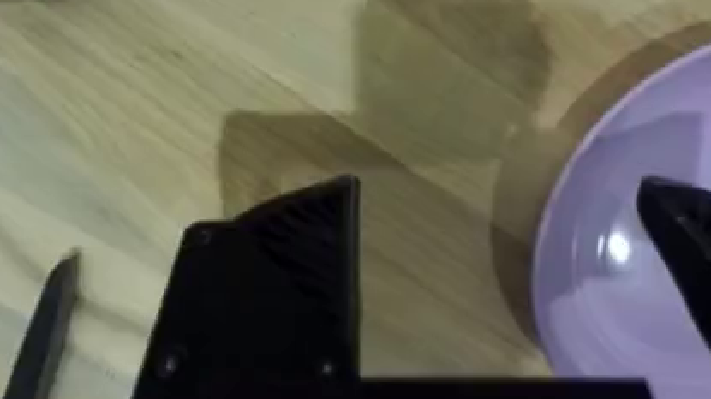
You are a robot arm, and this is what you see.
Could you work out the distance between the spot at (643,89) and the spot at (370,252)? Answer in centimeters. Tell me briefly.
The distance of the spot at (643,89) from the spot at (370,252) is about 12.4 cm.
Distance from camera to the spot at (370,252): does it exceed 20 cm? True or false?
True.
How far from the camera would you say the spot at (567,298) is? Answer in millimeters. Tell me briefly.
In camera coordinates, the spot at (567,298) has a depth of 268 mm.
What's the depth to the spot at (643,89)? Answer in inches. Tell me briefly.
The spot at (643,89) appears at a camera distance of 9.3 in.
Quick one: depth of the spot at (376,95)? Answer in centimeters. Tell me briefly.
The distance between the lens and the spot at (376,95) is 24.1 cm.
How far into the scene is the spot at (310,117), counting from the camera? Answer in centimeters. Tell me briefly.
From where the picture was taken, the spot at (310,117) is about 24.3 cm away.
